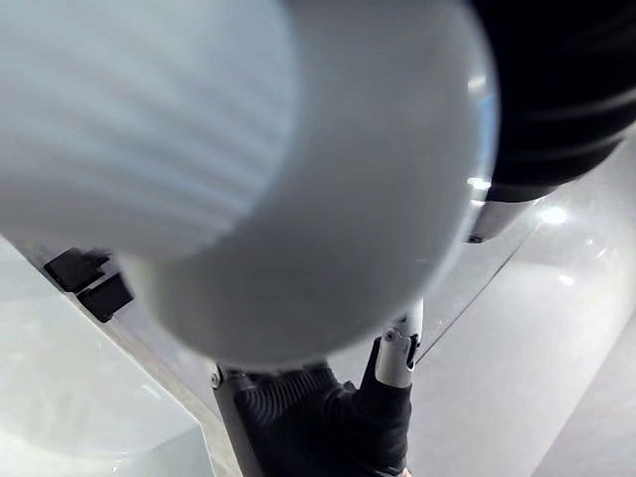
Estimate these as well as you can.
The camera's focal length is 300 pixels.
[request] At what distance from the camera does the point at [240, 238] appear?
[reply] 7.6 cm
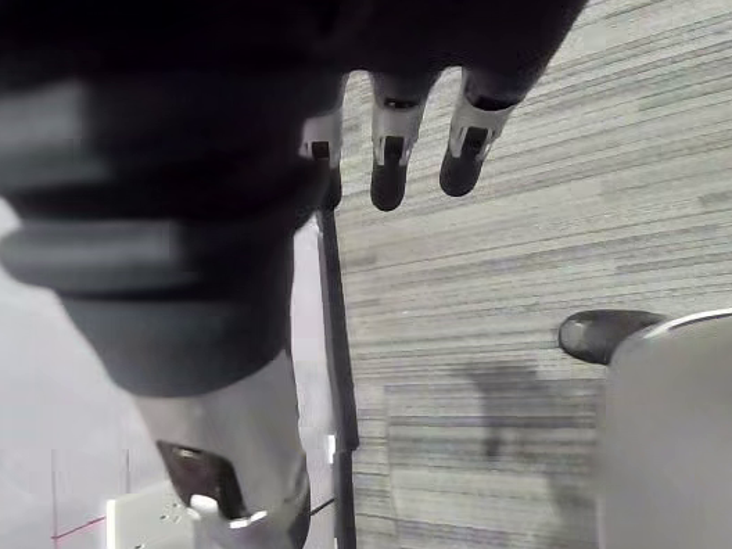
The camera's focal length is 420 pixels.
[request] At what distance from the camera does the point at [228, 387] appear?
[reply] 6.2 cm
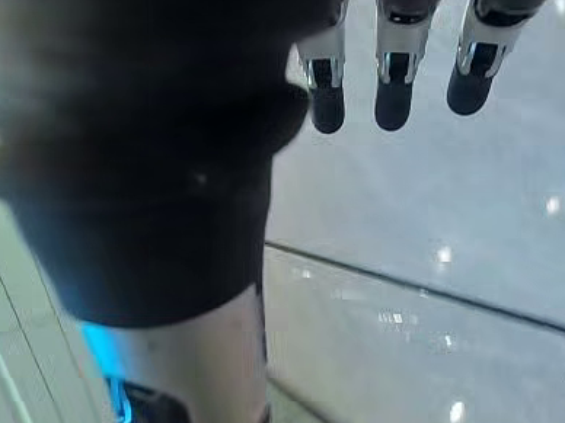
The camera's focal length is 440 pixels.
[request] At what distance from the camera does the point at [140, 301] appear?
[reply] 7.0 cm
